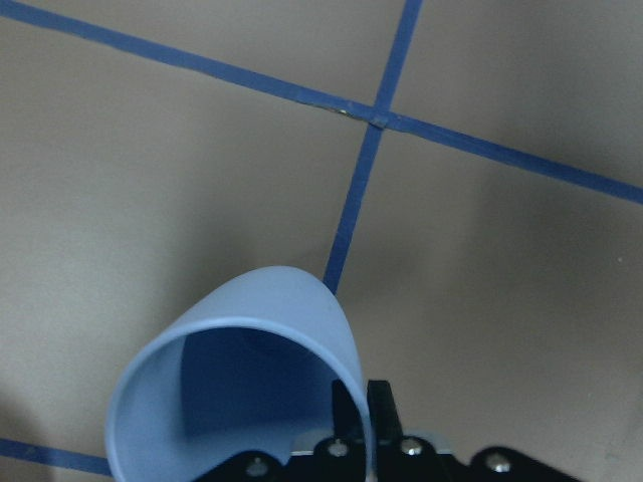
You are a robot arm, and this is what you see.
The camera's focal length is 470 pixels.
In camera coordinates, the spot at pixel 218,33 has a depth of 267 millimeters.
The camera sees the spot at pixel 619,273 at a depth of 308 millimeters.
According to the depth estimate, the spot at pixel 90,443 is 276 millimeters from the camera.
